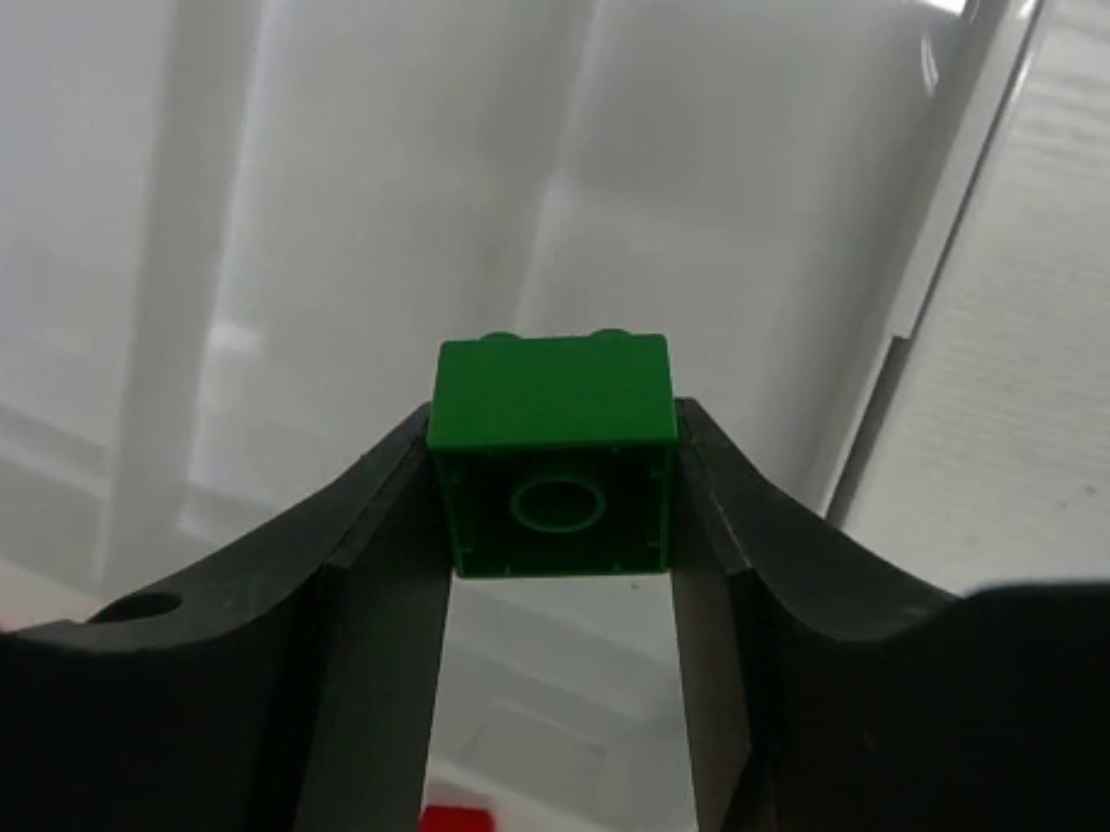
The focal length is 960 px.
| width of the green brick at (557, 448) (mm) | 31 |
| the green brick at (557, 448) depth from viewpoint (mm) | 120 |
